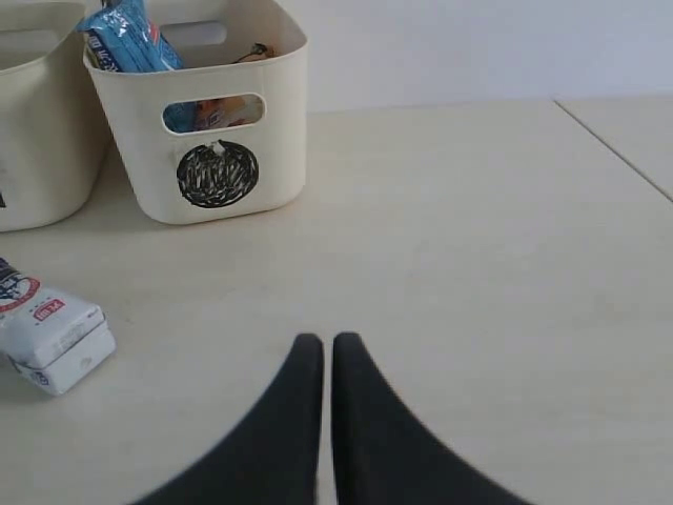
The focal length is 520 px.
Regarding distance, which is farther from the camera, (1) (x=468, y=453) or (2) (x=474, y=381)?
(2) (x=474, y=381)

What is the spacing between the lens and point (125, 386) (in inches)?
12.98

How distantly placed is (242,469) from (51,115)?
43.9cm

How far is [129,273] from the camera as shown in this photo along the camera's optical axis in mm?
418

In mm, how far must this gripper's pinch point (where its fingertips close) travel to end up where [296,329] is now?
249

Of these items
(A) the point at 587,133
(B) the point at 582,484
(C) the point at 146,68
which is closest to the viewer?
(B) the point at 582,484

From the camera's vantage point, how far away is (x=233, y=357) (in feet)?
1.135

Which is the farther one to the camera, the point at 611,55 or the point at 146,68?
the point at 611,55

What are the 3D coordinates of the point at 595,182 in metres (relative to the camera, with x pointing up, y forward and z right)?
(0.047, 0.514, 0.257)

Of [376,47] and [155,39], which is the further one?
[376,47]

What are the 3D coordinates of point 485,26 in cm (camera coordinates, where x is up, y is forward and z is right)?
(24.1, 61.8, 17.8)

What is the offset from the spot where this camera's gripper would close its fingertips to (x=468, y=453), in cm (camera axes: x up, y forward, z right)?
(-9.2, 16.9, 7.4)

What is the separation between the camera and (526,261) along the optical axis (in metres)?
0.420

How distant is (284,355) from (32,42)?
48.8 cm

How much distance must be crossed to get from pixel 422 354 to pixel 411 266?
0.089m

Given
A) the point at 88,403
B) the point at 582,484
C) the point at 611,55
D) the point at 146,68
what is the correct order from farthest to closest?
1. the point at 611,55
2. the point at 146,68
3. the point at 88,403
4. the point at 582,484

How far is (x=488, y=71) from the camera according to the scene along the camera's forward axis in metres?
0.652

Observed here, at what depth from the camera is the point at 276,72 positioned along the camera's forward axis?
39.8cm

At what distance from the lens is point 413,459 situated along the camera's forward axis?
0.070 m

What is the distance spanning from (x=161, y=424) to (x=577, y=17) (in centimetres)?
62.0

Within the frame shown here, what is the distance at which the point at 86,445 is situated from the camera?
29.7 centimetres

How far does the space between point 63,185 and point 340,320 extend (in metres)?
0.278

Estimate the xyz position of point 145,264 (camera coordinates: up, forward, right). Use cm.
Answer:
(-2.8, 42.6, -15.5)

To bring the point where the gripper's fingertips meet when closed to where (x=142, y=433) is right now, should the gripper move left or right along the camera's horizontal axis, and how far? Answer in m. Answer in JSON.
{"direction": "left", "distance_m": 0.111}

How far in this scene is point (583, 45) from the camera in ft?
2.105

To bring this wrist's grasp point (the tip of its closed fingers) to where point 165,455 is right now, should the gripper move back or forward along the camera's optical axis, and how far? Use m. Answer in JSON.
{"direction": "forward", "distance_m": 0.172}

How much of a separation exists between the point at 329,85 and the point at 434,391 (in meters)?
0.434
